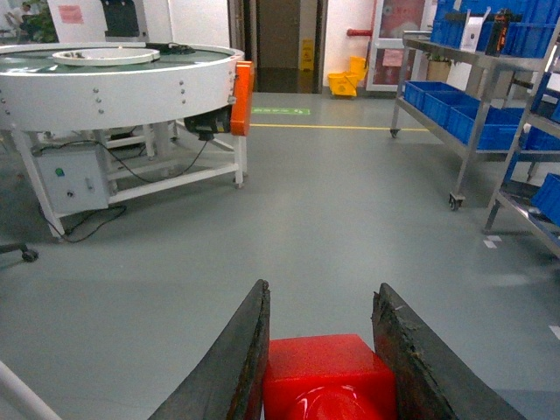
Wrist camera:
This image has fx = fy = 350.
More than 4m between the camera and point (x=231, y=87)?
[A] No
[B] Yes

A

Guess how far point (x=13, y=128) is from the lens.
[A] 2.6m
[B] 1.5m

B

Measure point (x=532, y=38) to point (x=181, y=74), straight line.
[A] 1.0m
[B] 1.9m

B

Which is closer to where the photo was taken from, point (x=516, y=52) or point (x=25, y=136)?
[A] point (x=516, y=52)
[B] point (x=25, y=136)

B

In this image, which is closer: point (x=532, y=38) or point (x=459, y=115)?
[A] point (x=459, y=115)
[B] point (x=532, y=38)

B

At what distance from the camera does point (x=181, y=74) appear?
[A] 1.7m
[B] 2.5m

A

Next, the distance between point (x=13, y=128) and point (x=459, y=115).
[A] 2.4m
[B] 1.2m

A

